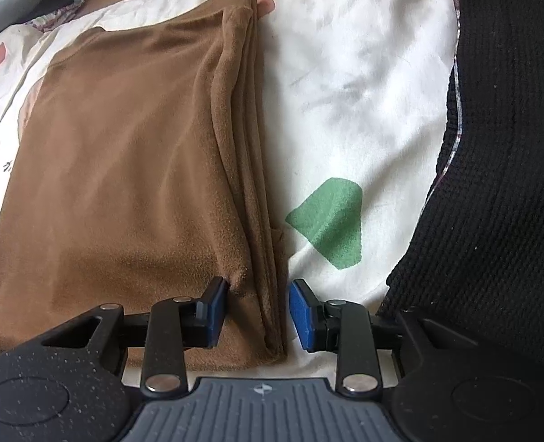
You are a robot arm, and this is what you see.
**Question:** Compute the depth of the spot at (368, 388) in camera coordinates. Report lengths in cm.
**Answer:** 6

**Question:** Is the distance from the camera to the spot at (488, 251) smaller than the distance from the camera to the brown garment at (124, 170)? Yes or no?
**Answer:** Yes.

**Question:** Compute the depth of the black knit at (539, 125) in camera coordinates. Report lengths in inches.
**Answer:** 3

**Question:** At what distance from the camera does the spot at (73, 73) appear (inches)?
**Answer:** 12

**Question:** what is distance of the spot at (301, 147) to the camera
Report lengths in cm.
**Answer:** 21

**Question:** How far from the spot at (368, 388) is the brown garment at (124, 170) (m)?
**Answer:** 0.21

